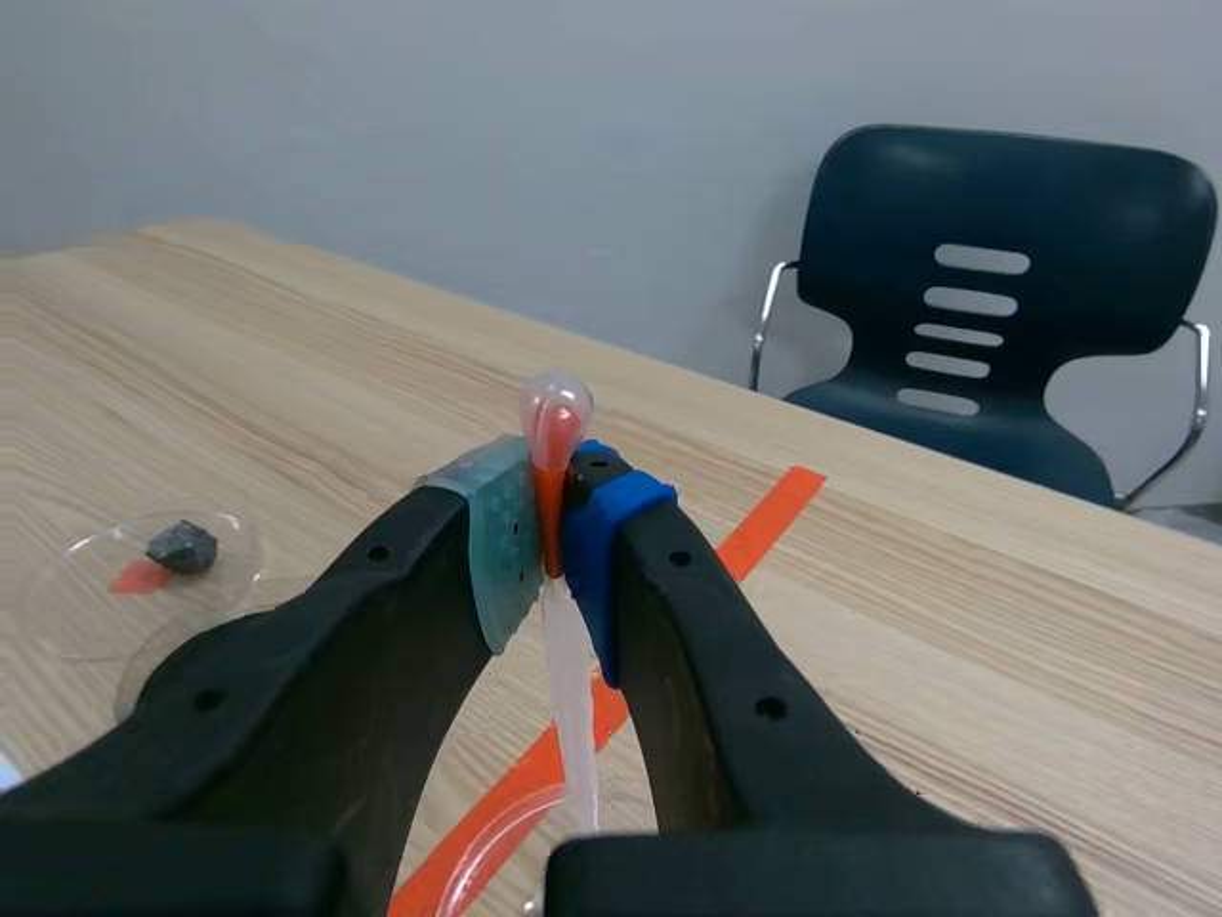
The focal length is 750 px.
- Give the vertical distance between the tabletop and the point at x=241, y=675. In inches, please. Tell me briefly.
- It's 6.9 inches up.
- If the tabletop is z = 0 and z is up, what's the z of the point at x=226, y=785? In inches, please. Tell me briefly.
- Its height is 6.8 inches.
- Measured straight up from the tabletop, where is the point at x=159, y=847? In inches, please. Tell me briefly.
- It's 7.2 inches up.
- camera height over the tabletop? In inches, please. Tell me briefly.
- It's 9.0 inches up.
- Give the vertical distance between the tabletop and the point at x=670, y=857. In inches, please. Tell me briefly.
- Its height is 7.3 inches.
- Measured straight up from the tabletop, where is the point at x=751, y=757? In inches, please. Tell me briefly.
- Its height is 6.9 inches.
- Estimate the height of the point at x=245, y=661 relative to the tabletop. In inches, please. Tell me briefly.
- It's 6.8 inches up.
